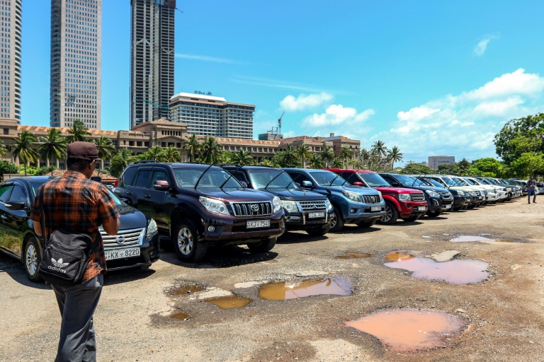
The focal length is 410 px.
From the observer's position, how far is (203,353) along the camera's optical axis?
11.9 feet

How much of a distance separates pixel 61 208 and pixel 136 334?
1930 millimetres

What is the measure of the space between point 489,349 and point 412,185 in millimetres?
13038

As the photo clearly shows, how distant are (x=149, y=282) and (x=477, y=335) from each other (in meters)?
4.39

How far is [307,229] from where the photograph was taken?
34.1 feet

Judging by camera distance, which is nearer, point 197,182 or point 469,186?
point 197,182

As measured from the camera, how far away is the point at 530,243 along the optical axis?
9.77 metres

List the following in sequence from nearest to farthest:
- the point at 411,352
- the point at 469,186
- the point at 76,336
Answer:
the point at 76,336
the point at 411,352
the point at 469,186

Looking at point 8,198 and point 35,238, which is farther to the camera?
point 8,198

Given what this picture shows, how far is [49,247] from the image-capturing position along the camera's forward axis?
266 cm

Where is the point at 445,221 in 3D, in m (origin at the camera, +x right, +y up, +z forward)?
(6.30, -1.48, 14.83)

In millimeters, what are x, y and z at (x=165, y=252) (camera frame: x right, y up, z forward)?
(-2217, -1481, 8508)

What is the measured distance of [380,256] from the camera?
8125mm

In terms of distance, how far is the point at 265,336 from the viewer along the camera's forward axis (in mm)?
3990

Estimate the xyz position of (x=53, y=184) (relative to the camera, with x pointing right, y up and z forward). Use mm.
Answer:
(-1486, -22, 2781)

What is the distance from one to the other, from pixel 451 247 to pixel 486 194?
15727mm

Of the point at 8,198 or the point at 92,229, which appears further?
the point at 8,198

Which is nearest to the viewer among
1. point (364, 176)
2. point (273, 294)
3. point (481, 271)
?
point (273, 294)

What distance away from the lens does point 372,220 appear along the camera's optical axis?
12125 mm

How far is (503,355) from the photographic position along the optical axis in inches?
139

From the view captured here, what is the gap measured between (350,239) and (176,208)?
4708mm

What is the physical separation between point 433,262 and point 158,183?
17.6 ft

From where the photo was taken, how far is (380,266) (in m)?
7.21
